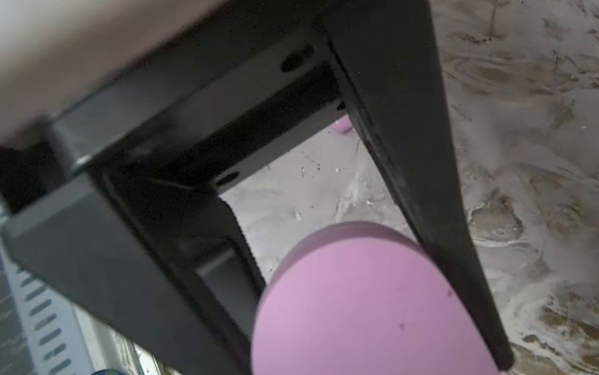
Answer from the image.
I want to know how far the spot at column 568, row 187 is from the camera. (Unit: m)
0.302
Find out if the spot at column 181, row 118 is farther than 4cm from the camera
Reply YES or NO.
YES
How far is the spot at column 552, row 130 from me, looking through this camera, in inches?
12.4
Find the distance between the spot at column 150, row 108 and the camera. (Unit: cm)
9.1
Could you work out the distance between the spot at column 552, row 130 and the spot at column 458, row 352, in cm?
27.9
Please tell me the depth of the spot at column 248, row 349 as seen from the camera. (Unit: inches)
3.9
